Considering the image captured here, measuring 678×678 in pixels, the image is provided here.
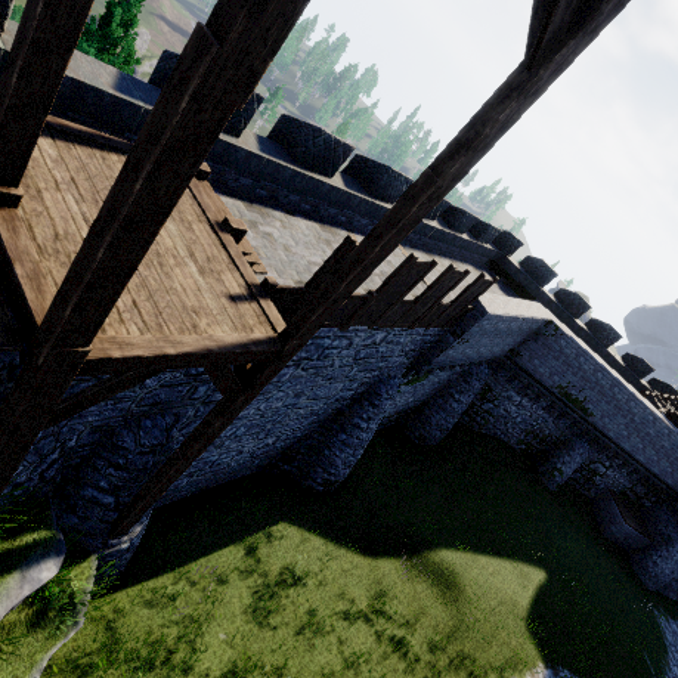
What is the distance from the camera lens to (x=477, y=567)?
1755 cm

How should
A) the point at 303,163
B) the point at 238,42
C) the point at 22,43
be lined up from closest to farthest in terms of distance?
the point at 238,42 < the point at 22,43 < the point at 303,163

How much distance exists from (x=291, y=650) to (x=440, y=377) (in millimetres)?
12047

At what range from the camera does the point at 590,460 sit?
25981 mm

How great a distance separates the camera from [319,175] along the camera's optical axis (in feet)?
38.4

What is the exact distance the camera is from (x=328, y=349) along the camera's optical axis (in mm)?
10872

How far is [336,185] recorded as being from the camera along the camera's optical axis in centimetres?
1204

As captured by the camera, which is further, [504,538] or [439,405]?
[439,405]

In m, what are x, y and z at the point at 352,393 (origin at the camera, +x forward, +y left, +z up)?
(14.99, -0.48, -1.75)

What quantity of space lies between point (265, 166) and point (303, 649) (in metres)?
11.8

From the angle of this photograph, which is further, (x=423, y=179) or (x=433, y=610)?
(x=433, y=610)

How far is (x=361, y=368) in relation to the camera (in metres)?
13.3

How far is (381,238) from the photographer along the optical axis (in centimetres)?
564

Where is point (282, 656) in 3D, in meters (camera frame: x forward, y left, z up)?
(11.59, 1.34, -7.83)

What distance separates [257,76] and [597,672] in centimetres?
2235

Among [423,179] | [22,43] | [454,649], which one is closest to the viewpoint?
[22,43]

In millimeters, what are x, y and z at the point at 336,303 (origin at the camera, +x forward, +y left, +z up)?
(6288, 15, 464)

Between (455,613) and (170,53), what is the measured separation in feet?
57.0

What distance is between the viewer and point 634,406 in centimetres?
2289

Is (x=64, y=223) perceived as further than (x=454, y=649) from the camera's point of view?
No

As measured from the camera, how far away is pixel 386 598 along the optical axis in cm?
1506

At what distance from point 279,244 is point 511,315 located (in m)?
9.15

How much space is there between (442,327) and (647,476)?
20721mm
